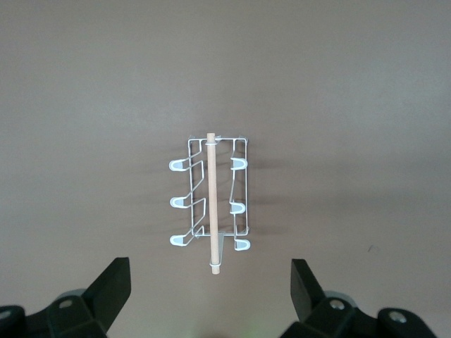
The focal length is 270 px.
the wooden rod separation from fingertips (centimetres):
31.1
